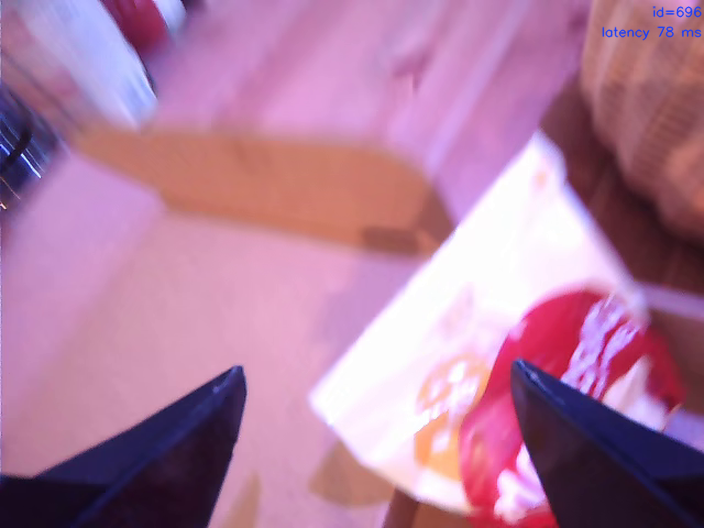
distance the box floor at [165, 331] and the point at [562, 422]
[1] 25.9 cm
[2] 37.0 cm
[1] 25.9 cm
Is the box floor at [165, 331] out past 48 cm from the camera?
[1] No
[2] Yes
[1] No
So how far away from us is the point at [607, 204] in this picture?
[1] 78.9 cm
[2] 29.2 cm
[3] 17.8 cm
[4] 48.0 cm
[2] 29.2 cm
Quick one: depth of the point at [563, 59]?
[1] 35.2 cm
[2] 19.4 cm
[1] 35.2 cm
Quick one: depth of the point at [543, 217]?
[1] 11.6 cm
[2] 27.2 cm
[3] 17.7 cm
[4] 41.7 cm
[3] 17.7 cm
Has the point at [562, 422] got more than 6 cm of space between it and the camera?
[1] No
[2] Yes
[2] Yes
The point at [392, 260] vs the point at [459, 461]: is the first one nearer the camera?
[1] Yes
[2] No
[2] No
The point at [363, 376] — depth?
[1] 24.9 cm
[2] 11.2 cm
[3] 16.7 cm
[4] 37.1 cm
[3] 16.7 cm
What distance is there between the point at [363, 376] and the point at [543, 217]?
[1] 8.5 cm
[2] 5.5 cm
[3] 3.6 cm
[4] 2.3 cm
[1] 8.5 cm
